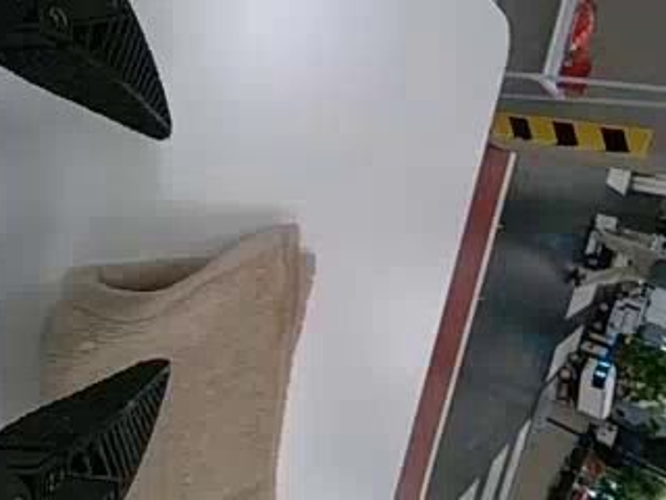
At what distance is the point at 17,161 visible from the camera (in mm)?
197

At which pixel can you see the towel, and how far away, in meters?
[227, 344], 0.296 meters

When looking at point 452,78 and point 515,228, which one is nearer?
point 452,78

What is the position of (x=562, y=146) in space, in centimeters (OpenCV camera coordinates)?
(97.8, -43.9, 187.3)

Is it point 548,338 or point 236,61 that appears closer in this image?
point 236,61

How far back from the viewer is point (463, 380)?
335.7 cm

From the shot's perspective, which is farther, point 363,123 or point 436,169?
point 436,169

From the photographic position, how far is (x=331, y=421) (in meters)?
0.43

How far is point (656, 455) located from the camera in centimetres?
530.1

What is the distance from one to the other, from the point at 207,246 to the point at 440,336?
2.71 metres

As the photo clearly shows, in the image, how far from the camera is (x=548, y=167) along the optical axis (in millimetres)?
3548

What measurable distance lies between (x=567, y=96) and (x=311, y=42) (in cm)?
176.4

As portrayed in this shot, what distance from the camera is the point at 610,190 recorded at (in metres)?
6.04

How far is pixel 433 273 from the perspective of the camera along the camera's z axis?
1.658ft

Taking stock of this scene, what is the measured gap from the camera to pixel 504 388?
4.41 metres

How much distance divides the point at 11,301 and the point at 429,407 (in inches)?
121.27

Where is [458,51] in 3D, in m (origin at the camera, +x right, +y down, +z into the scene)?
(0.119, -0.187, 0.418)

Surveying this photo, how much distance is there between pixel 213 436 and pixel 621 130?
191.3 centimetres
